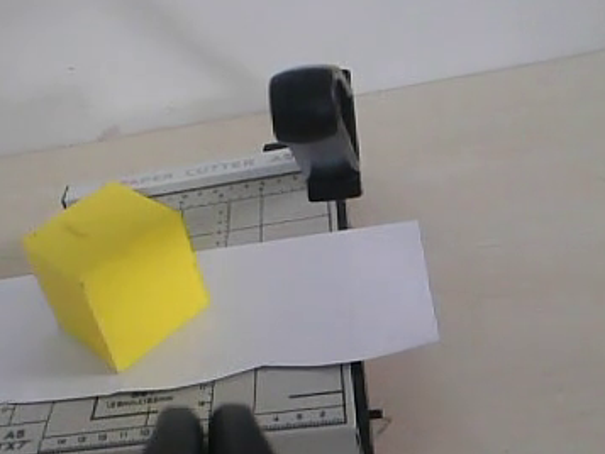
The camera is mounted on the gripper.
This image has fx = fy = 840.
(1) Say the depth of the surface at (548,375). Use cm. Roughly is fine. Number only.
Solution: 41
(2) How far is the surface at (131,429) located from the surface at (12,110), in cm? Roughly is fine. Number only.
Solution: 39
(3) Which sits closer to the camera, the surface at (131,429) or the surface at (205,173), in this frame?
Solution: surface at (131,429)
